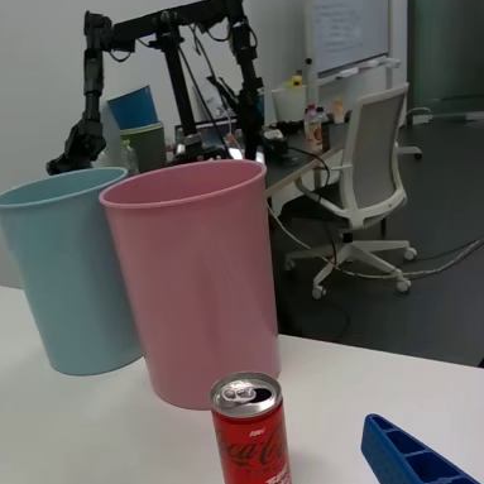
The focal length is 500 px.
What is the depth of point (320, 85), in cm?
331.4
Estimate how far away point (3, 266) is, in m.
1.84
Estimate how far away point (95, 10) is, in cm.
206.3
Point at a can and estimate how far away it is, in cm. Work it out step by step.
Location: (252, 449)
Edge pixels: (219, 451), (287, 443)
Size in the image = √((287 − 219)² + (451 − 443)²) = 68 px
True size ≈ 4.9 cm
Depth = focal length × true size ÷ size in the image = 500 × 4.9 ÷ 68 = 36.0 cm
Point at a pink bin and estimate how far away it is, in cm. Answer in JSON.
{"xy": [195, 279], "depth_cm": 44.6}
